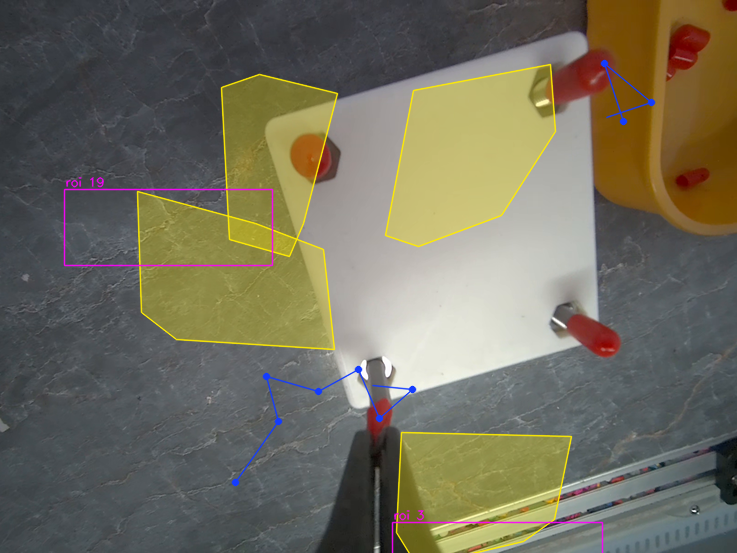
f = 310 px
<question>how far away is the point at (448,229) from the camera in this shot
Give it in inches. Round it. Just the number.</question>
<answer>4</answer>
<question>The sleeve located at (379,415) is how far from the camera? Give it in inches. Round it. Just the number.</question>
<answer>4</answer>
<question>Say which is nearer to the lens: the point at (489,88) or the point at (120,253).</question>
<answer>point at (489,88)</answer>
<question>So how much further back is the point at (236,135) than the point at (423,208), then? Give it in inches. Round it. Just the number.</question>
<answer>3</answer>
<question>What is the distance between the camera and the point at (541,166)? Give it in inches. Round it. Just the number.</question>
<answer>4</answer>
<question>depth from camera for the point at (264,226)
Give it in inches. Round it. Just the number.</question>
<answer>8</answer>
